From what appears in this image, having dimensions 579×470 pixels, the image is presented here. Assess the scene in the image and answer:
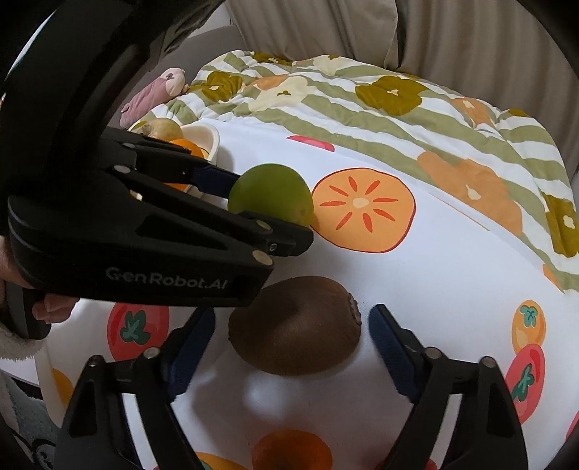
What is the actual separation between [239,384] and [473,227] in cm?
19.8

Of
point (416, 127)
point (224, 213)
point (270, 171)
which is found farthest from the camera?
point (416, 127)

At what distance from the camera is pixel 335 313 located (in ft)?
0.30

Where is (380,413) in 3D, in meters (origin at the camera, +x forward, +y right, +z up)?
(0.088, 0.049, -0.090)

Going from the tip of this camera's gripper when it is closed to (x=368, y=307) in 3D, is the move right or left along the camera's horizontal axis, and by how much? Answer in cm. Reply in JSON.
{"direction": "right", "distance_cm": 4.5}

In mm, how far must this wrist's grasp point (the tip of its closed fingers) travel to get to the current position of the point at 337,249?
49

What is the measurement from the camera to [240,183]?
128mm

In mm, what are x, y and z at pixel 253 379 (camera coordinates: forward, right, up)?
(112, -21, -76)

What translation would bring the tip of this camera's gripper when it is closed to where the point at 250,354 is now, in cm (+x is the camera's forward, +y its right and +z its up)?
(-3.3, -2.0, -1.5)

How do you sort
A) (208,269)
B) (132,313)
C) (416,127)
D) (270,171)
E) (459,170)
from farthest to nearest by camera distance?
(416,127)
(459,170)
(132,313)
(270,171)
(208,269)

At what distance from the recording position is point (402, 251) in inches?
5.26

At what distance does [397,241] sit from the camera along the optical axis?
0.452 feet

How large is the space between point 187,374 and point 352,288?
3.96 inches

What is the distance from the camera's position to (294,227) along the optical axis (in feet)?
0.38

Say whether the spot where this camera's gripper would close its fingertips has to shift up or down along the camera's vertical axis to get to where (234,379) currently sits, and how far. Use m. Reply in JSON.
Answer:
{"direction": "down", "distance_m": 0.042}

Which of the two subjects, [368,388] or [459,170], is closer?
[368,388]

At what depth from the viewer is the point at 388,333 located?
0.279 ft

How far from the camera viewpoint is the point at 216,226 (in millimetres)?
75

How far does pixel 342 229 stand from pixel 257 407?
5.00 inches

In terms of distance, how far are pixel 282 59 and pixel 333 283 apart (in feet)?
5.04

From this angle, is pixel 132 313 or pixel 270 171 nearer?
pixel 270 171

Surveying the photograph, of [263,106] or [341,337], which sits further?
[263,106]

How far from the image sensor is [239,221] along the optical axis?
80mm

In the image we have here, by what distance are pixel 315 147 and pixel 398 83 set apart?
2.206 feet

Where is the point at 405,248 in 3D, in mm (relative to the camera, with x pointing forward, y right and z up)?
(134, 77, 0)

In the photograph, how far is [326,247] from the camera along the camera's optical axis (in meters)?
0.15

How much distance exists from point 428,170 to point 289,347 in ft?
1.51
